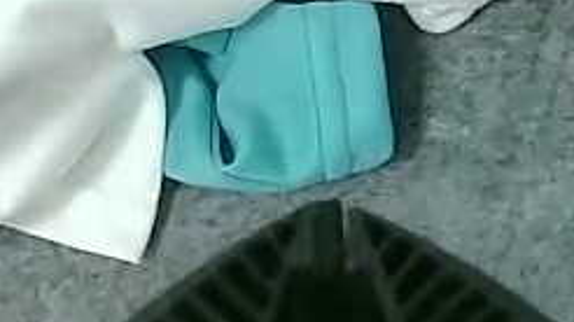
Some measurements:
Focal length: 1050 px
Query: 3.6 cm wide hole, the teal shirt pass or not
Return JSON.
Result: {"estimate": false}
